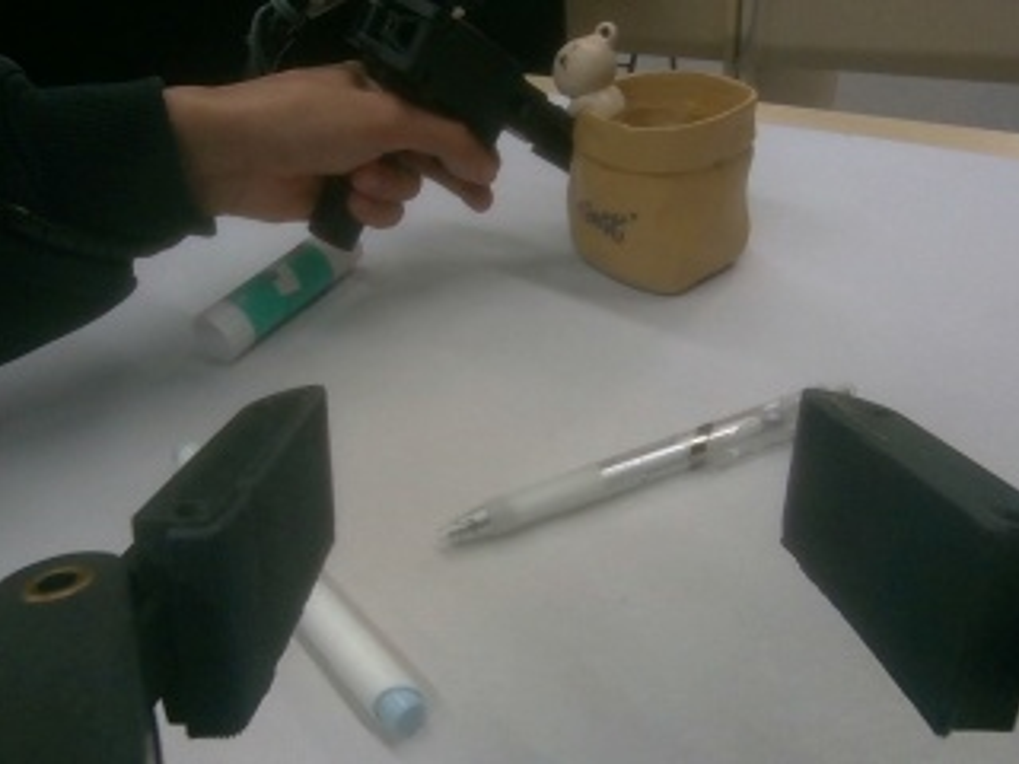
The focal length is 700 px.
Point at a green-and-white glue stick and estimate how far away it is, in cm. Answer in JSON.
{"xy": [275, 297], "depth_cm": 33.2}
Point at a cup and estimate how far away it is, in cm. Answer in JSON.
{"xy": [663, 192], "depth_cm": 28.2}
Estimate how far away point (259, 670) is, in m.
0.074
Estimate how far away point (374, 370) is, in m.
0.301
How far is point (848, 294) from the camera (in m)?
0.297
